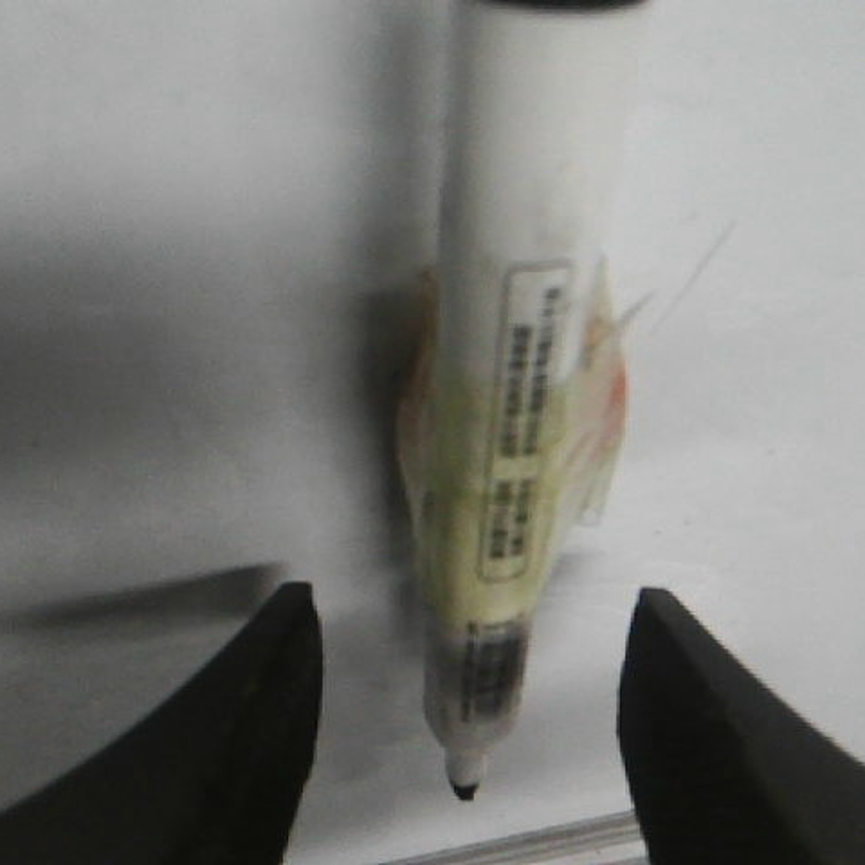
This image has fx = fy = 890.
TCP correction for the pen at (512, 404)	right by 0.4 cm, up by 3.9 cm
